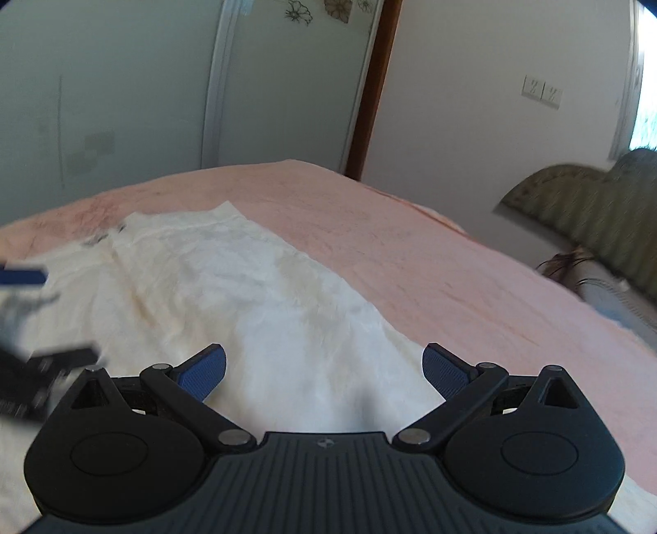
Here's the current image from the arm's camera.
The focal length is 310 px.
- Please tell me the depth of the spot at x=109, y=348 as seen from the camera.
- I'd estimate 181 millimeters.
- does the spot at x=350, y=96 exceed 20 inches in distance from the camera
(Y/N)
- Y
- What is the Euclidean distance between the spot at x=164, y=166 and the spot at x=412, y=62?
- Straight line: 1245 millimeters.
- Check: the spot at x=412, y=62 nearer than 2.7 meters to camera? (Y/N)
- Y
